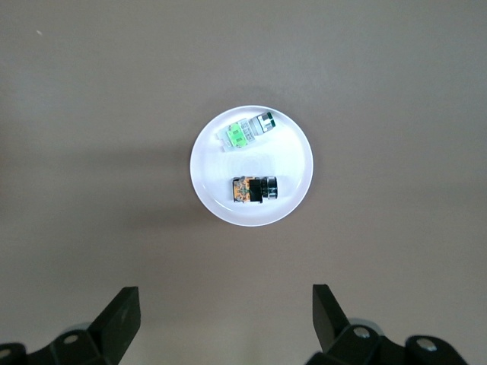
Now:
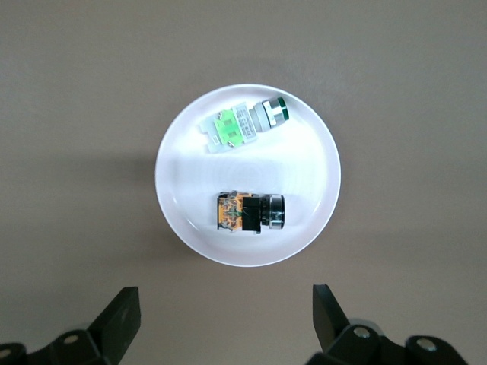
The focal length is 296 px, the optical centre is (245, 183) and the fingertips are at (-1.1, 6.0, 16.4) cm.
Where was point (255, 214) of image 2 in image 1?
[258, 190]
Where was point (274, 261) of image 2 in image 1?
[272, 221]
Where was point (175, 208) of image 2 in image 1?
[204, 190]
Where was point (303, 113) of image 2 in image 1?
[285, 121]
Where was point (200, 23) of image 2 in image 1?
[212, 66]
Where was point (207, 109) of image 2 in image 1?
[221, 123]
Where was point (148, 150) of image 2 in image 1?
[182, 153]
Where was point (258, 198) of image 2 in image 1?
[259, 179]
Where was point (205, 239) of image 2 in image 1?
[225, 209]
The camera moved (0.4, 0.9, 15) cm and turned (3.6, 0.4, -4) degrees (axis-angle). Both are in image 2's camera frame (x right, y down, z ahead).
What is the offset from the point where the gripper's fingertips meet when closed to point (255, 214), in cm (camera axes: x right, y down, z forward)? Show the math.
Same point in image 1: (258, 190)
Lens distortion: small
Corrected for the turn = (258, 190) rotated by (-3.6, -0.4, 4) degrees = (255, 209)
Shift in y = 209 - 214 = -5 px, too small to triangulate
Estimated depth ≈ 28.8 cm
Right of the camera = (x - centre x) * depth / focal length = (255 - 245) * 28.8 / 296 = 1.0 cm
Down from the camera = (y - centre y) * depth / focal length = (214 - 183) * 28.8 / 296 = 3.0 cm
Offset = (right, down, depth) - fingertips = (1.0, 3.0, 28.8) - (-1.1, 6.0, 16.4) = (2.1, -3.0, 12.4) cm
If I closed now, would that point be between the fingertips? no
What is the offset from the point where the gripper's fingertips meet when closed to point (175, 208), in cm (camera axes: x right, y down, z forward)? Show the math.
Same point in image 1: (204, 190)
Lens distortion: small
Corrected for the turn = (204, 190) rotated by (-3.6, -0.4, 4) degrees = (201, 206)
Shift in x = 201 - 175 = 26 px
Pixels from centre = 201 - 245 = -44 px
Depth = (focal length * move right - pixels from centre * move ahead) / shift = (296 * 0.4 - (-44) * 15) / 26 = (118.4 - (-660)) / 26 = 778.4 / 26 = 29.9 cm
Right of the camera = (x - centre x) * depth / focal length = (175 - 245) * 29.9 / 296 = -7.1 cm
Down from the camera = (y - centre y) * depth / focal length = (208 - 183) * 29.9 / 296 = 2.5 cm
Offset = (right, down, depth) - fingertips = (-7.1, 2.5, 29.9) - (-1.1, 6.0, 16.4) = (-6.0, -3.5, 13.5) cm
If I closed now, would that point be between the fingertips? no
